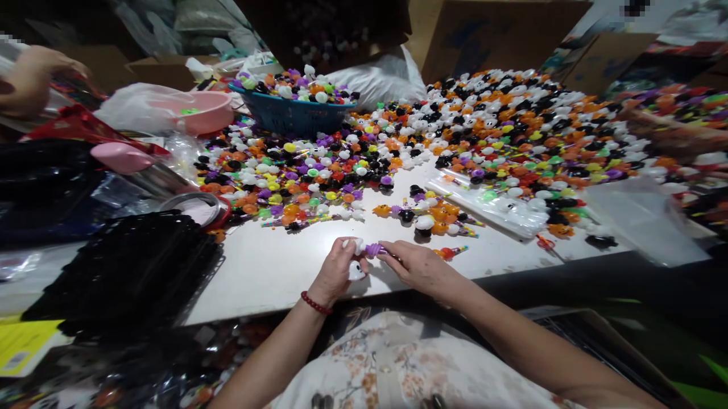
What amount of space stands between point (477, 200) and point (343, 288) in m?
0.459

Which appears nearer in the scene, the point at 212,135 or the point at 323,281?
the point at 323,281

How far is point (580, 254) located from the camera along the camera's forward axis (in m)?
0.431

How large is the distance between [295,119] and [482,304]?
0.670 m

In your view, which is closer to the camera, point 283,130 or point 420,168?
point 283,130

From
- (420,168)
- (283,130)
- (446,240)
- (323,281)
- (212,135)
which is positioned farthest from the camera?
(212,135)

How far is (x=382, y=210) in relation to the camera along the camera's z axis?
47.5 cm

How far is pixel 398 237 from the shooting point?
448 mm

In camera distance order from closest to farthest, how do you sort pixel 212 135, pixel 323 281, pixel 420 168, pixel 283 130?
pixel 323 281
pixel 283 130
pixel 420 168
pixel 212 135

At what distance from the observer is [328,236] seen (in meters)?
0.439

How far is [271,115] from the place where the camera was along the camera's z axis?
0.518m

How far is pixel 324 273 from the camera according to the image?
29.0 cm

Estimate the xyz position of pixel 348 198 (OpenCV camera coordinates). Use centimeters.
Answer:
(-2.7, -2.2, 47.3)

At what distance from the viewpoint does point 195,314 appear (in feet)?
1.074

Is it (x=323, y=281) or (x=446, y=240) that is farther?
(x=446, y=240)

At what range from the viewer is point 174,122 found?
0.600 metres

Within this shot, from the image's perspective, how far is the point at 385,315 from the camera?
357mm

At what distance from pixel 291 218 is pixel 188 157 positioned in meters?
0.438

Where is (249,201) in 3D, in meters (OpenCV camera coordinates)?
(-0.280, -0.012, 0.463)

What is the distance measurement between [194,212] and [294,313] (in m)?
0.415

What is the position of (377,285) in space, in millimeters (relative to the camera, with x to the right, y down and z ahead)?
(39, 217, 366)

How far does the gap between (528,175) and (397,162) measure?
0.375 metres

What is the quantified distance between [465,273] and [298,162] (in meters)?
0.564
